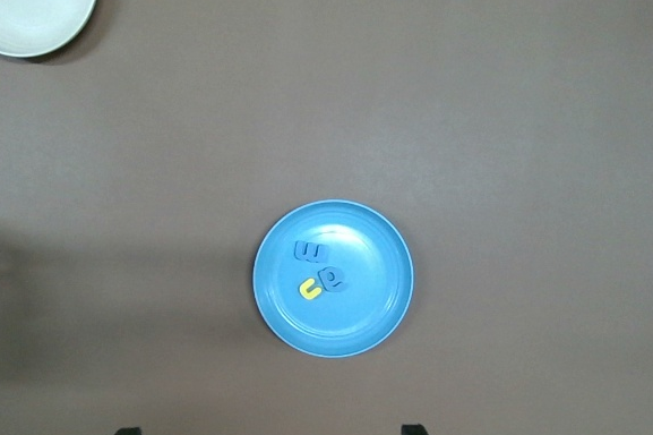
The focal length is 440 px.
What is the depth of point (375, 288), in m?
0.557
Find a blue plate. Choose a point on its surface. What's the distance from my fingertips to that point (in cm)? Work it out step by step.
Where the fingertips would meet: pixel (273, 432), depth: about 16.4 cm
Blue plate: pixel (334, 265), depth: about 55.6 cm
Forward = object depth - fingertip depth = 55.6 - 16.4 = 39.2 cm
Right of the fingertips: about 5.1 cm
Down from the fingertips: about -6.9 cm
Total distance = sqrt(forward^2 + right^2 + down^2) = sqrt(39.2^2 + 5.1^2 + (-6.9)^2) = 40.1 cm
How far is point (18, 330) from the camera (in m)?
0.589
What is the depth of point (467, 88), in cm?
52.4
